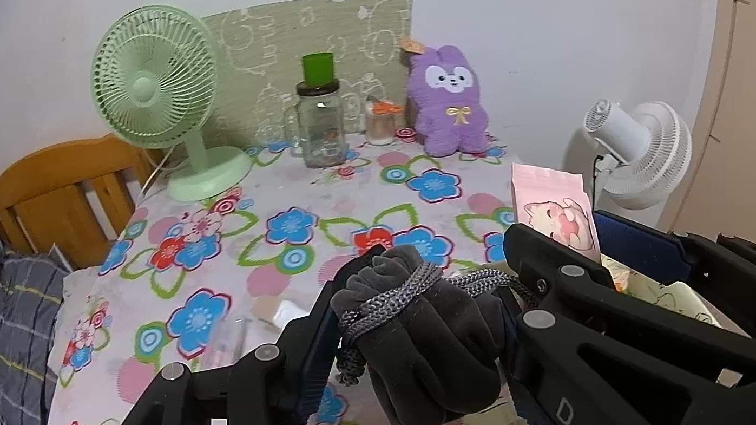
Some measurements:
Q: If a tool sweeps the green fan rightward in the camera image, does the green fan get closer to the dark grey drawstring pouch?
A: yes
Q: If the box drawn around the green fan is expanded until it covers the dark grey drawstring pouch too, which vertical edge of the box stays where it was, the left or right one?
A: left
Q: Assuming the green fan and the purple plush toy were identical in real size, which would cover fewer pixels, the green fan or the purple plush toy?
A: the purple plush toy
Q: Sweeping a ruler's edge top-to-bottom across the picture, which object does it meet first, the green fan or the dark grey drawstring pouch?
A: the green fan
